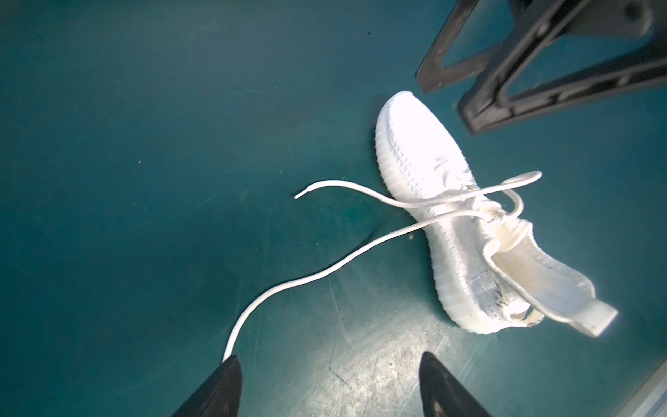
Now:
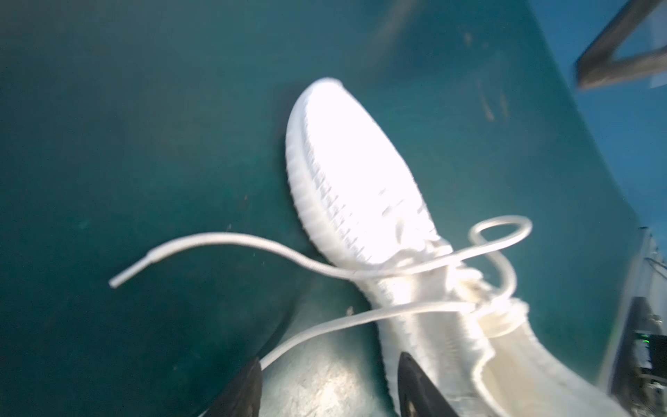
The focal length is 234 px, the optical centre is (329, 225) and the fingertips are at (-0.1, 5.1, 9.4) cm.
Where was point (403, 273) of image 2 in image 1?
[445, 201]
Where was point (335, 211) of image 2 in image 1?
[405, 168]
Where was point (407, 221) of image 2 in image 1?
[450, 171]
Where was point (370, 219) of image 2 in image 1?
[426, 171]
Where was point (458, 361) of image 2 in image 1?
[478, 252]
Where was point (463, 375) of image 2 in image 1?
[481, 260]
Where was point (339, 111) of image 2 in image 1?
[410, 110]
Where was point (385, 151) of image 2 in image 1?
[440, 132]
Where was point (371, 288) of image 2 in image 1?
[425, 215]
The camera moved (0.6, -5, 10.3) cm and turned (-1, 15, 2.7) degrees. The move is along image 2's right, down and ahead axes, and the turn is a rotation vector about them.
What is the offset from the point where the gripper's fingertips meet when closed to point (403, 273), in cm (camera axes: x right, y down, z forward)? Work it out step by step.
In image 1: (445, 201)
Lens distortion: small, but non-square pixels can throw off triangulation
Depth ≈ 12.4 cm
Right of the camera = (x − centre x) × depth ÷ focal length = (403 − 329) × 12.4 ÷ 234 = 3.9 cm
Down from the camera = (y − centre y) × depth ÷ focal length = (273 − 225) × 12.4 ÷ 234 = 2.5 cm
From the fingertips = (right, down, depth) − fingertips = (3.9, 2.5, 12.4) − (-0.1, 5.1, 9.4) = (4.0, -2.6, 3.0) cm
Between the fingers? no
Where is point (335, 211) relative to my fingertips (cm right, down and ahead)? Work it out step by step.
In image 1: (405, 168)
Lens distortion: small, but non-square pixels can throw off triangulation
Depth ≈ 13.0 cm
Right of the camera = (x − centre x) × depth ÷ focal length = (335 − 329) × 13.0 ÷ 234 = 0.3 cm
Down from the camera = (y − centre y) × depth ÷ focal length = (211 − 225) × 13.0 ÷ 234 = -0.8 cm
From the fingertips = (right, down, depth) − fingertips = (0.3, -0.8, 13.0) − (-0.1, 5.1, 9.4) = (0.4, -5.9, 3.6) cm
Between the fingers? no
